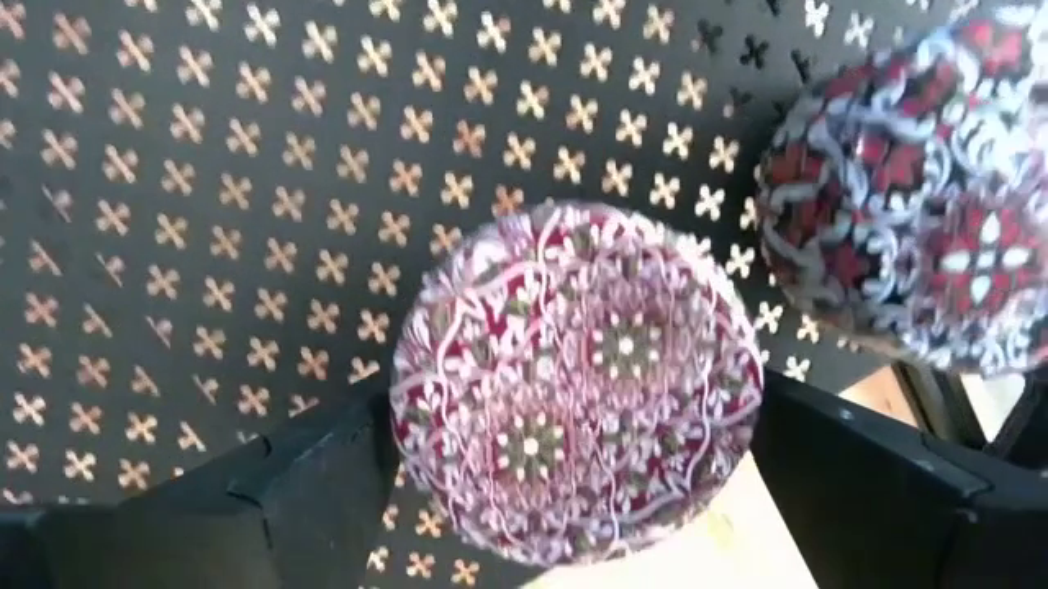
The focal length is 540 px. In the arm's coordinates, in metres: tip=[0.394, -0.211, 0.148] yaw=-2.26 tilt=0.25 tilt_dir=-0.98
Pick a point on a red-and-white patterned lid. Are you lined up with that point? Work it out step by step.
Red-and-white patterned lid: at (573, 385)
Going straight down, the gripper lands at: (586, 384)
Error right in the picture ≈ -0.006 m
Error up in the picture ≈ 0.008 m
Picture right, in the arm's axes = (cos(yaw), sin(yaw)) = (cos(-2.26), sin(-2.26)) = (-0.636, -0.772)
Picture up, in the arm's axes = (-sin(yaw), cos(yaw)) = (0.772, -0.636)
Move = error right × picture right + error up × picture up = -0.006 × (-0.636, -0.772) + 0.008 × (0.772, -0.636) = (0.010, 0.000) m
New position = tip + move = (0.394, -0.211) + (0.010, 0.000) = (0.404, -0.211) m
Distance to move = √(0.010² + 0.000²) = 0.010 m
Lined up (within 0.02 m)? 0.010 < 0.02, so yes
